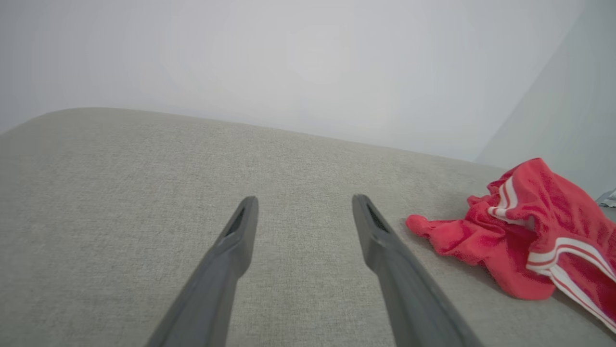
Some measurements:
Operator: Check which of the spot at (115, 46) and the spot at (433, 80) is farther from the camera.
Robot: spot at (433, 80)
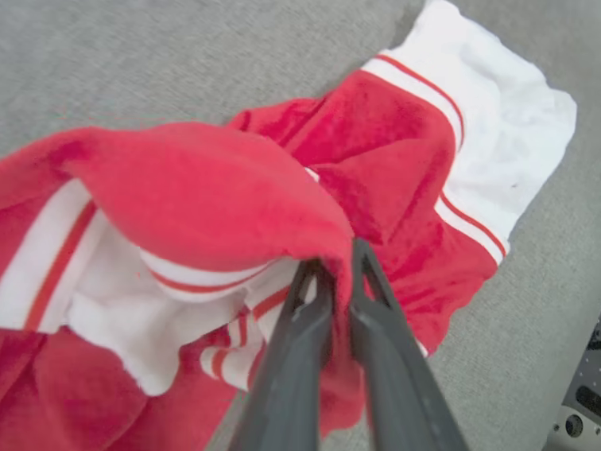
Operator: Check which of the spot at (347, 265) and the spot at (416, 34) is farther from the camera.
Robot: spot at (416, 34)
